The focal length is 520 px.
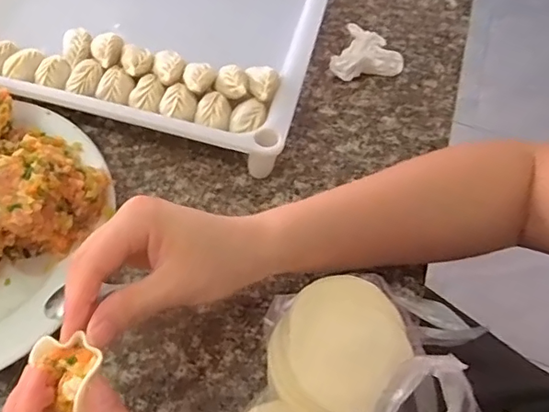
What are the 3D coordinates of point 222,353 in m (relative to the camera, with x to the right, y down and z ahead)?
(-0.037, 0.101, 0.361)

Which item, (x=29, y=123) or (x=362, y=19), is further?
(x=362, y=19)

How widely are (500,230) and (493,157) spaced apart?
48 millimetres

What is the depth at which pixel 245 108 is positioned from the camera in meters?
0.425

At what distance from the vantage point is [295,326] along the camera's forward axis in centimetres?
30.5

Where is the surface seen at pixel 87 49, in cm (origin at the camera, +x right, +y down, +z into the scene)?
(-16.6, -14.0, 44.1)

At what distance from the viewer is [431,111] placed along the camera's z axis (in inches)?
19.83

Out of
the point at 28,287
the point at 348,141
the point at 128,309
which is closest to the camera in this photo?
the point at 128,309

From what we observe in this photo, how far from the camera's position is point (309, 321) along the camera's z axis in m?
0.309

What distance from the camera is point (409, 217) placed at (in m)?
0.363

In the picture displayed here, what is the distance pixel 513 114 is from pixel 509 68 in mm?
152

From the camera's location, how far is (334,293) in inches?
12.77

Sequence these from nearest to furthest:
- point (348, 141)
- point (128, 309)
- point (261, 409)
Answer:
1. point (128, 309)
2. point (261, 409)
3. point (348, 141)

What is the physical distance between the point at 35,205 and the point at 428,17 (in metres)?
0.442

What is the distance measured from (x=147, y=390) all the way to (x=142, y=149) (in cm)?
20.5

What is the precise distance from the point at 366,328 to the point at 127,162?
239mm

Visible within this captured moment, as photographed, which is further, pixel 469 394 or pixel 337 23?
pixel 337 23

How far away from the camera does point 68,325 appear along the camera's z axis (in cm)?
25.1

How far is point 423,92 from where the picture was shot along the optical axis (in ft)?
1.689

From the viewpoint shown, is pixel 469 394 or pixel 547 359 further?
pixel 547 359

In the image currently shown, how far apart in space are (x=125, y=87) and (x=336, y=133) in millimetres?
188

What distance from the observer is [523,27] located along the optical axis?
173.7 cm

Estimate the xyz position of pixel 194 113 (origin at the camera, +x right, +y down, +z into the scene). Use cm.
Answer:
(-6.6, -7.6, 42.1)
